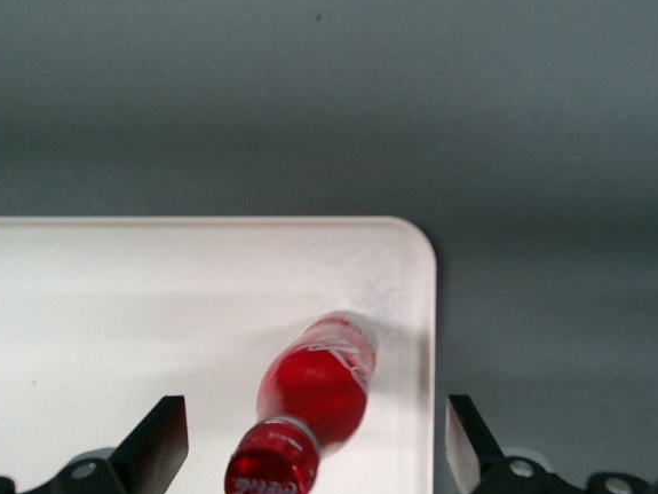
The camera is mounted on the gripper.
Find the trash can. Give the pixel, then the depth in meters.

Not found

What distance is the spot at pixel (78, 264) from the camera at? I need it in meters.

Approximately 0.341 m

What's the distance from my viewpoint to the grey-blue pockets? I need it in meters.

Not visible

Judging from the image, how far is the spot at pixel (143, 77) from the spot at pixel (640, 126)? I need it in meters.

Approximately 0.361 m

Determine the distance from the tray at pixel (105, 321) to the spot at pixel (49, 304). I need it in meters.

Approximately 0.048 m

Looking at this photo, what's the depth of the bottle? I need it in meters.

Approximately 0.196 m

